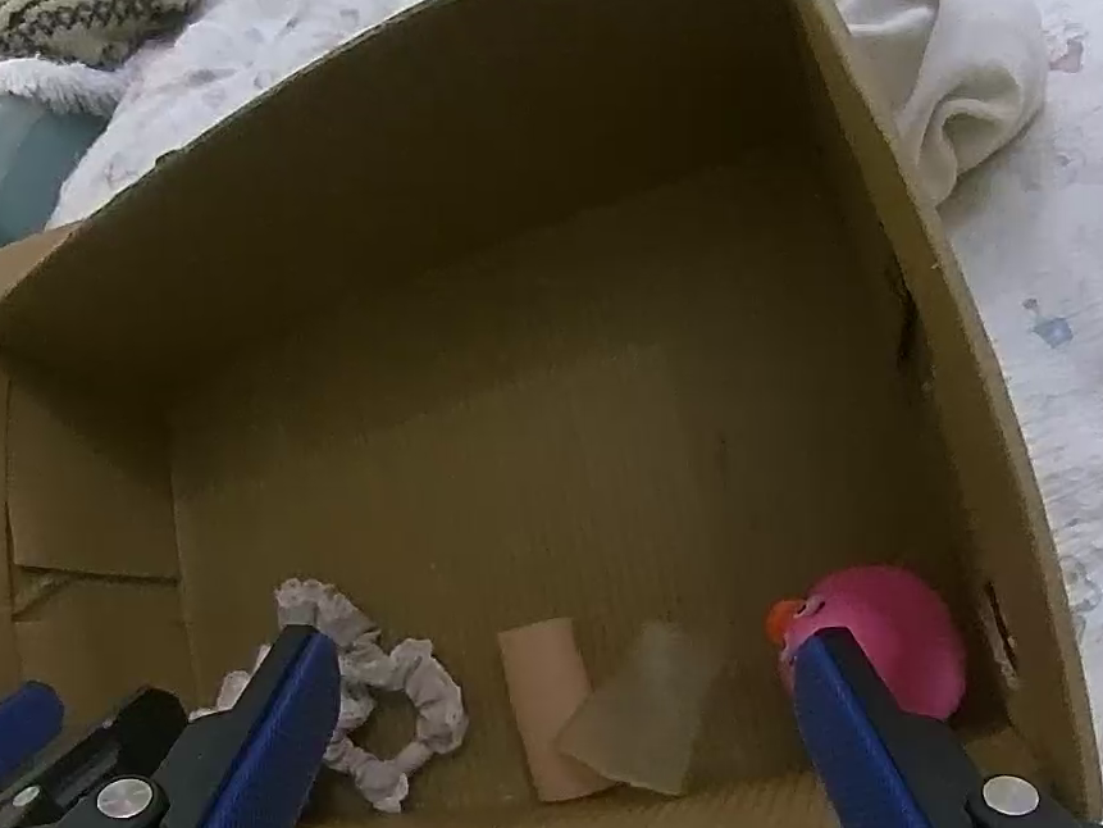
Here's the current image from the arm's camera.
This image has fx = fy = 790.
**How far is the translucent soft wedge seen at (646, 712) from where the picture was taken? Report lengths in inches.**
7.9

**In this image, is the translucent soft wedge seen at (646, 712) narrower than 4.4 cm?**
Yes.

